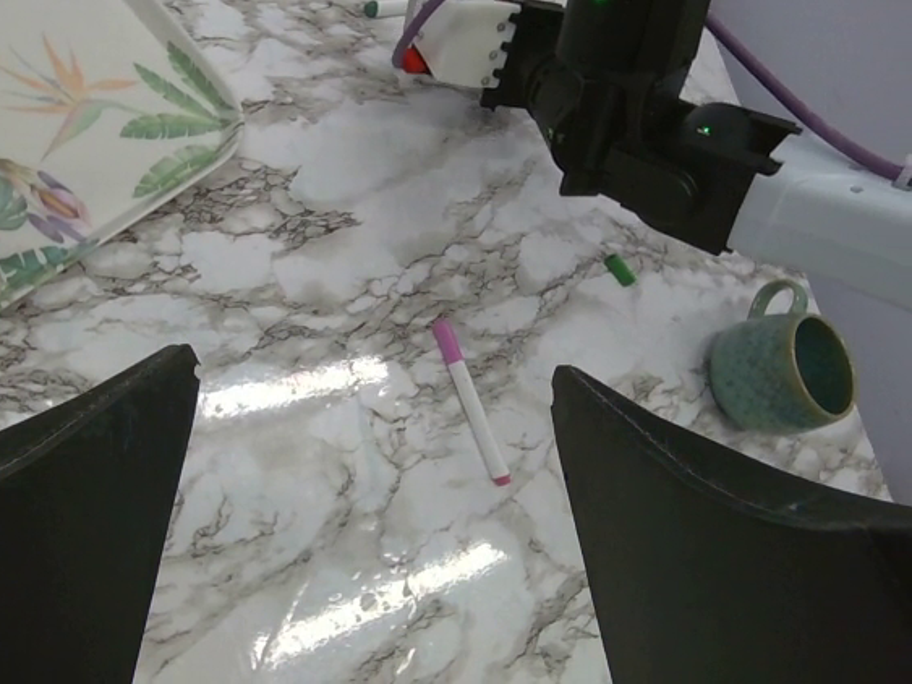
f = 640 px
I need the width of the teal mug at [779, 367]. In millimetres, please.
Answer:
120 millimetres.
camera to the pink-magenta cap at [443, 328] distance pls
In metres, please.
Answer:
0.461 metres.
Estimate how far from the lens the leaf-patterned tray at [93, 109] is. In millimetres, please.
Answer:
383 millimetres.
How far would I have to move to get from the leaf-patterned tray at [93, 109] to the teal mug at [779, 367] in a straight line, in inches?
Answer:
21.6 inches.
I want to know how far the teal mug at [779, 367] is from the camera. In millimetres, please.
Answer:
521 millimetres.
